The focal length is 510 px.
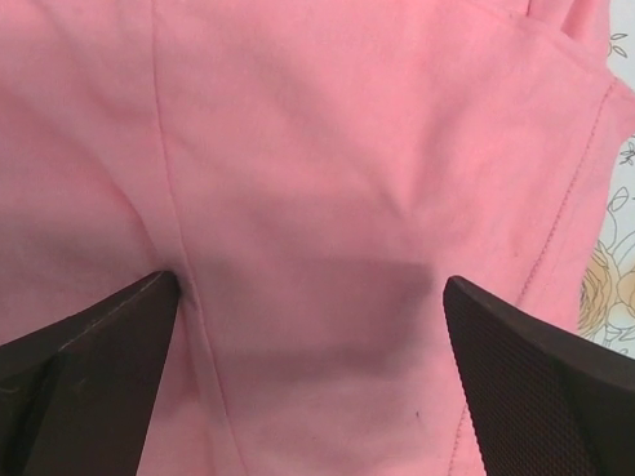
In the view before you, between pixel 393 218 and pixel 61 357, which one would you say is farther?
pixel 393 218

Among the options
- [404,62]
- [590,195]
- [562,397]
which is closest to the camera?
[562,397]

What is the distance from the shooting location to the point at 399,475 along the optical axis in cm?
18.2

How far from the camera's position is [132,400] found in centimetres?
11.6

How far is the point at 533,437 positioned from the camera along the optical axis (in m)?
0.090

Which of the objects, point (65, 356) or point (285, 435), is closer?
point (65, 356)

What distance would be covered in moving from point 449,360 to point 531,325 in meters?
0.083

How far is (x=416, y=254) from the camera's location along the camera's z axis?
0.561ft

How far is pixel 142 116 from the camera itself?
0.143m

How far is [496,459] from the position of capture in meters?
0.108

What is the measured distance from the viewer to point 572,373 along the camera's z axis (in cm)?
7.7

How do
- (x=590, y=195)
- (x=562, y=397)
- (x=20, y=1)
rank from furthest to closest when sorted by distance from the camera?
(x=590, y=195) > (x=20, y=1) > (x=562, y=397)

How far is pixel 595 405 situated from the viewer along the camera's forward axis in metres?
0.070

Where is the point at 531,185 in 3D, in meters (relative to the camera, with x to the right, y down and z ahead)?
(0.075, -0.019, 0.176)

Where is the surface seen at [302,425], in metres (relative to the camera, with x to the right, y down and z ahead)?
(-0.005, 0.062, 0.169)

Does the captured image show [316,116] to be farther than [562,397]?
Yes

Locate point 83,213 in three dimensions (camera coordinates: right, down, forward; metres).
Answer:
(-0.067, -0.007, 0.143)

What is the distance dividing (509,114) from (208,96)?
9.9cm

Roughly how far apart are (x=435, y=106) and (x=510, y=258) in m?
0.060

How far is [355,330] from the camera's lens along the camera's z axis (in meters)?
0.169

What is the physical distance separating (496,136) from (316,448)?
0.121 metres

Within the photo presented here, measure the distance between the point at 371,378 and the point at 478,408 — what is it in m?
0.058

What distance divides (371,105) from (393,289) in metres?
0.061
